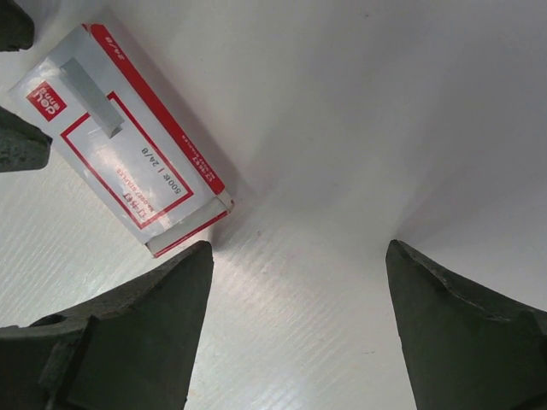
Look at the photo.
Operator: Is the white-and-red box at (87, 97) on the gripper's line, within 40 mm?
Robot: No
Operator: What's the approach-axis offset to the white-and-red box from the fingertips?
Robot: 24 mm
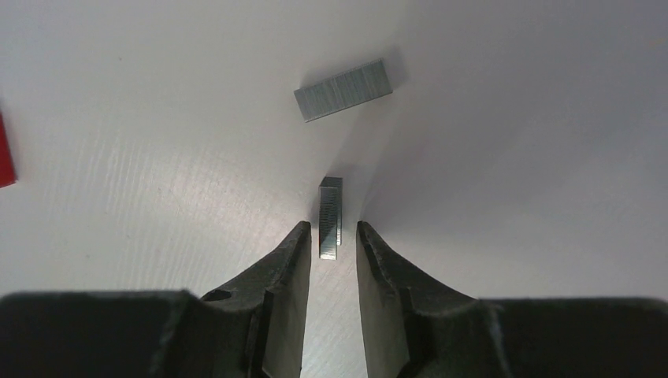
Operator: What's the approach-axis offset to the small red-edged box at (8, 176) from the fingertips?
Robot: 31 mm
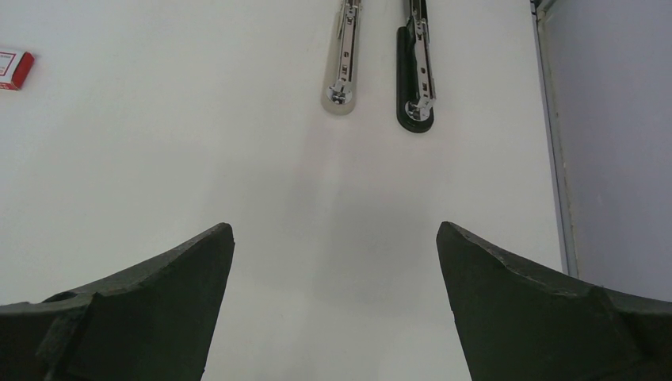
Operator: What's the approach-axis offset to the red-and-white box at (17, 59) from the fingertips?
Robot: 210 mm
